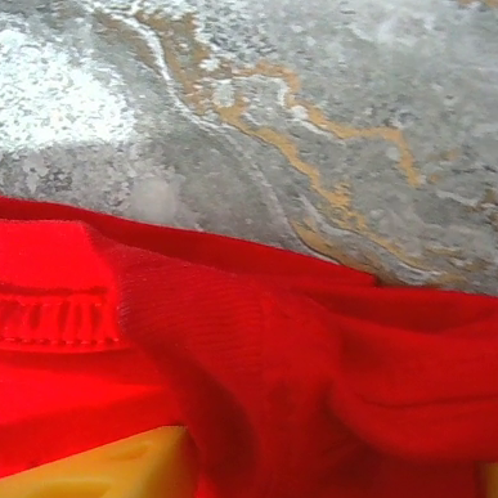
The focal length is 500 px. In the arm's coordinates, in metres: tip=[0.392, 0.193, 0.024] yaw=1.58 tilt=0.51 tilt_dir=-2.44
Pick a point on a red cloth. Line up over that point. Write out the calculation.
Red cloth: at (345, 403)
Where the gripper would land: (325, 445)
Gap right in the picture ≈ 0.008 m
Gap up in the picture ≈ 0.014 m
Picture right, in the arm's axes = (cos(yaw), sin(yaw)) = (cos(1.58), sin(1.58)) = (-0.009, 1.000)
Picture up, in the arm's axes = (-sin(yaw), cos(yaw)) = (-1.000, -0.009)
Move = gap right * picture right + gap up * picture up = 0.008 * (-0.009, 1.000) + 0.014 * (-1.000, -0.009) = (-0.014, 0.008) m
New position = tip + move = (0.392, 0.193) + (-0.014, 0.008) = (0.378, 0.201) m
Distance to move = sqrt((-0.014)^2 + 0.008^2) = 0.016 m
Lined up before the move (within 0.02 m)? 0.016 < 0.02, so yes
